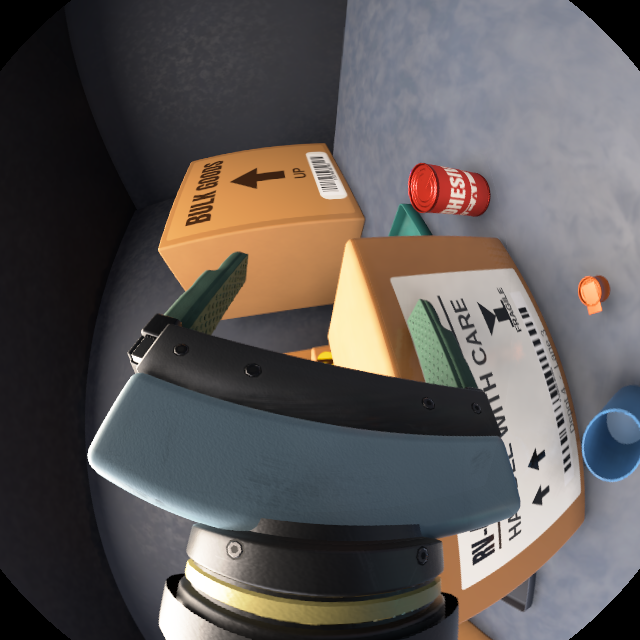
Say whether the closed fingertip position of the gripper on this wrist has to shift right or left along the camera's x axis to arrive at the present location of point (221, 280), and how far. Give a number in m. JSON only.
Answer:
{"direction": "left", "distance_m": 0.056}

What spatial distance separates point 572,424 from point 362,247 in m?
0.272

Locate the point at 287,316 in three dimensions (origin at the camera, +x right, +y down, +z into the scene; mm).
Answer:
(-154, -17, 1152)

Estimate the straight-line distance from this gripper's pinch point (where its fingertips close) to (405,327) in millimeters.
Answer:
60

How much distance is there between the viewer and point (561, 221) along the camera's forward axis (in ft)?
0.450

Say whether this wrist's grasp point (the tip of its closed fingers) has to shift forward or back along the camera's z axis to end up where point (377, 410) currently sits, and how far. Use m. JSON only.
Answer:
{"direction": "back", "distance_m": 0.092}

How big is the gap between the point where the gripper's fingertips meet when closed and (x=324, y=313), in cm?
101.8

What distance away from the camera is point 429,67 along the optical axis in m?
0.210

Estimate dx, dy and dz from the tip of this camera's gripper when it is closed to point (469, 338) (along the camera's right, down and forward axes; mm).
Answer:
(107, 34, 13)

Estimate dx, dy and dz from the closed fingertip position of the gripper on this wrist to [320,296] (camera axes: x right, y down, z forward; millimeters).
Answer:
(-6, -77, 848)

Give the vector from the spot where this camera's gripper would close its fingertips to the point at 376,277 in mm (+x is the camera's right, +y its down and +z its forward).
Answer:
(35, -13, 33)

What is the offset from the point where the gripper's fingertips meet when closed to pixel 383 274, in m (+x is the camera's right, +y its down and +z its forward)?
(0.042, -0.016, 0.035)

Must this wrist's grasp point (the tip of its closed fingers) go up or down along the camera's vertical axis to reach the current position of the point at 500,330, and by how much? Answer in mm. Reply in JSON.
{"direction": "down", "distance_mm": 29}

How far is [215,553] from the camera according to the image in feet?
0.083

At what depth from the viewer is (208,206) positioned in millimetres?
665

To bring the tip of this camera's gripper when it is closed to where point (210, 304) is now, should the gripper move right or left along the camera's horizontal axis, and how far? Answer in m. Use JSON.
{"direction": "left", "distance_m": 0.056}

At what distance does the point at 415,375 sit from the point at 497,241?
20.5cm

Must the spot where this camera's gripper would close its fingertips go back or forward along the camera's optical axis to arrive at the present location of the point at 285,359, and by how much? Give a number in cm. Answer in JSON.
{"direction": "back", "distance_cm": 8.6}

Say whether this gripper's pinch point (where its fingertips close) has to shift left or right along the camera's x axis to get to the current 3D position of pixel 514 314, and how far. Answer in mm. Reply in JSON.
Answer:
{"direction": "right", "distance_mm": 173}

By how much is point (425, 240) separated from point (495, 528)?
25.4 cm
